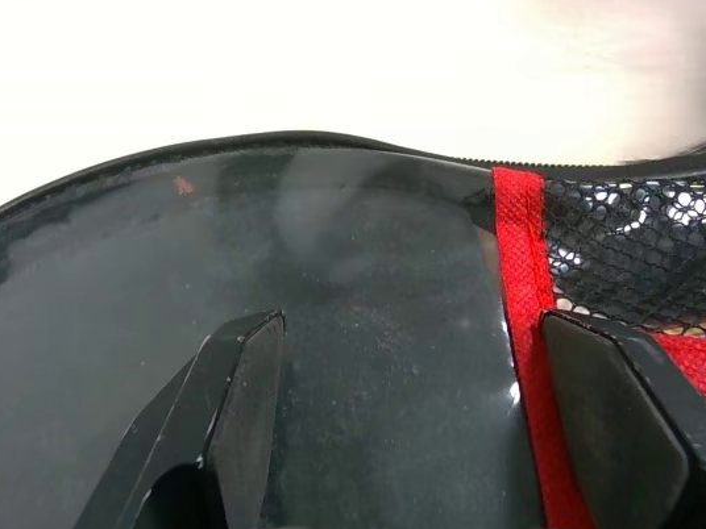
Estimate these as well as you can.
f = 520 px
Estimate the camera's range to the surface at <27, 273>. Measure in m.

0.121 m

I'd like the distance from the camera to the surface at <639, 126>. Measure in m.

0.153 m

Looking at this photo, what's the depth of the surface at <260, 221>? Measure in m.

0.125 m

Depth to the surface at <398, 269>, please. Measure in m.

0.116 m

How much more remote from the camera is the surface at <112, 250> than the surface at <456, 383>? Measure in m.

0.022 m

